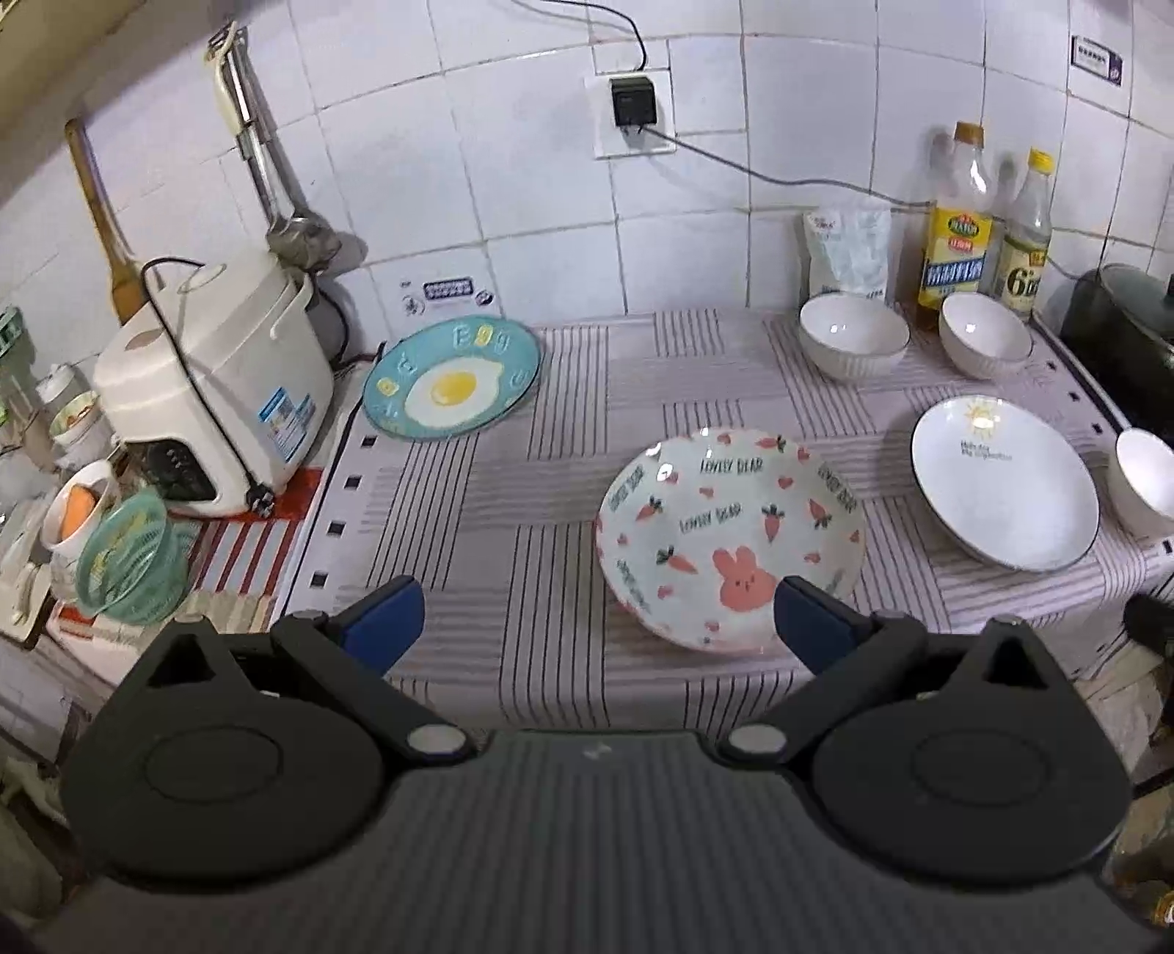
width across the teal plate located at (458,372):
20.2 centimetres
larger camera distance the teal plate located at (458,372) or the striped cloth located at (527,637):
the teal plate
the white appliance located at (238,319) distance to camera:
41.4 centimetres
